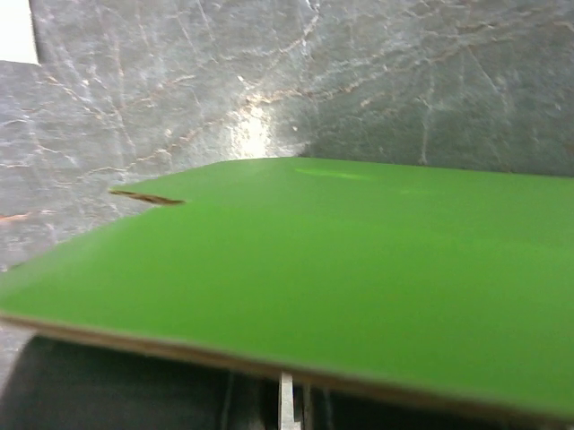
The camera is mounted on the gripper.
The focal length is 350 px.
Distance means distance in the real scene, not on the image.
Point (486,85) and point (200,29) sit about 11.0 cm from each other.
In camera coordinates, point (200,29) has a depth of 13.6 cm.
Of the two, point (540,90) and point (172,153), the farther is point (172,153).
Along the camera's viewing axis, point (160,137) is 15.3 cm out.
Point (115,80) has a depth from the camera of 14.7 cm.
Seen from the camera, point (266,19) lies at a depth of 13.1 cm.
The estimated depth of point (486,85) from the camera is 12.7 cm.
